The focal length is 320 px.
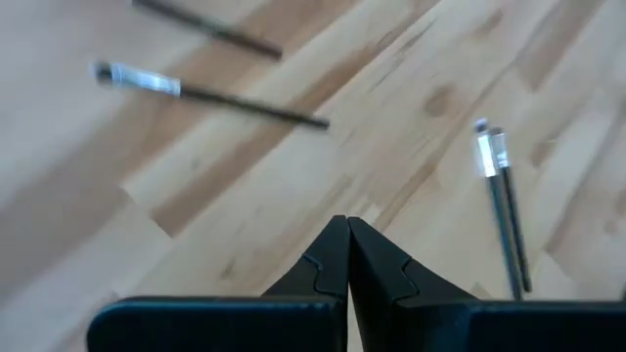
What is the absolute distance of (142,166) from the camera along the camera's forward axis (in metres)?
0.189

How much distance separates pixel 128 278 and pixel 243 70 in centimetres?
14.9

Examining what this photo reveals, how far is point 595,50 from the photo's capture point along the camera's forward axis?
1.187 feet

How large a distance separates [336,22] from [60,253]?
24.2cm

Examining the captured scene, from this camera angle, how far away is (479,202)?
26.7 cm

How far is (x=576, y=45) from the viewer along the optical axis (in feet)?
1.155

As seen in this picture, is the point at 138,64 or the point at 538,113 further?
the point at 538,113

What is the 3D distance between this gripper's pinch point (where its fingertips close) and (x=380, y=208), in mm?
133

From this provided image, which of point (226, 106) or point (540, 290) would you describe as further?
point (540, 290)

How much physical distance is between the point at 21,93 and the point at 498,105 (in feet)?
1.176

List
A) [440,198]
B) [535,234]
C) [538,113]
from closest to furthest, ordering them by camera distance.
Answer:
[440,198] → [535,234] → [538,113]

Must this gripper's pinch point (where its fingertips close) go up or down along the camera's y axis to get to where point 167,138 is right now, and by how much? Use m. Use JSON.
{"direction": "up", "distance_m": 0.044}

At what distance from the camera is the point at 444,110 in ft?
0.895

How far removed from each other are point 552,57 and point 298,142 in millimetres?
305

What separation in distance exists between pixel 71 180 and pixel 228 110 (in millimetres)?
98

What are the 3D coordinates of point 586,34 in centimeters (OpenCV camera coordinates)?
(31.3, -16.6, 36.2)

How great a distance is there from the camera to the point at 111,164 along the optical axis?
0.604 feet

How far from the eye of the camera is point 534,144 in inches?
11.89

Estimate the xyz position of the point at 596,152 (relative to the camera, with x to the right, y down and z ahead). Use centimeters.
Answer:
(29.6, -2.8, 33.0)

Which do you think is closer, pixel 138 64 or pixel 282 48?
pixel 138 64

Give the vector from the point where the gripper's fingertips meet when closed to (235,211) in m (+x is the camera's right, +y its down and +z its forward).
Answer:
(-0.061, 0.002, 0.092)

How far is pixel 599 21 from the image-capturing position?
0.375m

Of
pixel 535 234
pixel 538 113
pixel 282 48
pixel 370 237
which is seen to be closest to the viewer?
pixel 370 237

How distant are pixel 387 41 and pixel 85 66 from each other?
8.65 inches

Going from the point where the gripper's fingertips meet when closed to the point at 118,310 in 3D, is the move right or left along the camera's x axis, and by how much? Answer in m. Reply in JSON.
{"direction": "left", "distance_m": 0.032}

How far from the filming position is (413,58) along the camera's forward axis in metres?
0.272

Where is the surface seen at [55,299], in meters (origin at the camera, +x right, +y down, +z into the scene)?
(-0.136, 0.064, 0.164)
